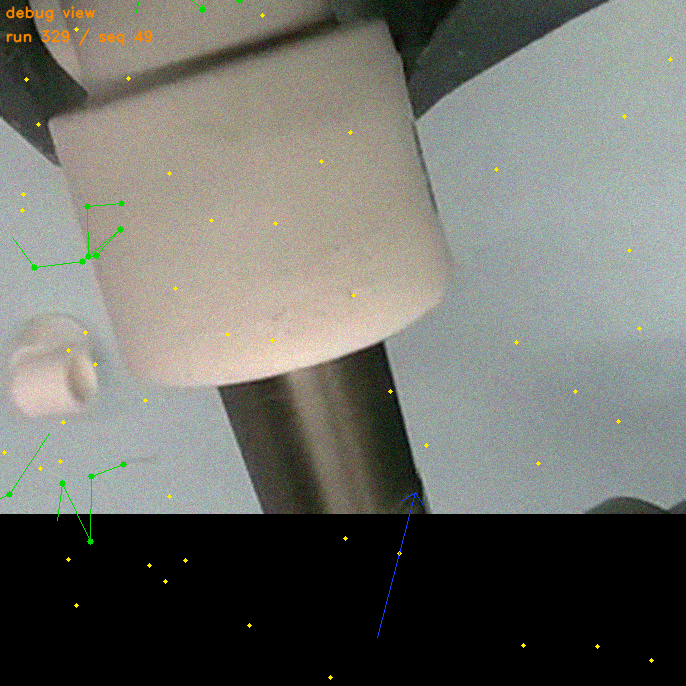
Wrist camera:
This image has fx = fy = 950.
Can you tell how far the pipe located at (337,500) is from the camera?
around 11.2 centimeters
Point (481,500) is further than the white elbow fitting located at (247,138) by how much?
around 43.3 centimeters
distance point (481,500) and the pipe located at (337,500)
around 43.4 centimeters
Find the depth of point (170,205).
around 9.5 centimeters
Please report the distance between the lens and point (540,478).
around 51.3 centimeters
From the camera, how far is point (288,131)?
around 9.5 centimeters
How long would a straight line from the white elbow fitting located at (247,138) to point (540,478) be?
around 45.2 centimeters
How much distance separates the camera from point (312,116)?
around 9.5 centimeters
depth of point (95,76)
around 9.7 centimeters
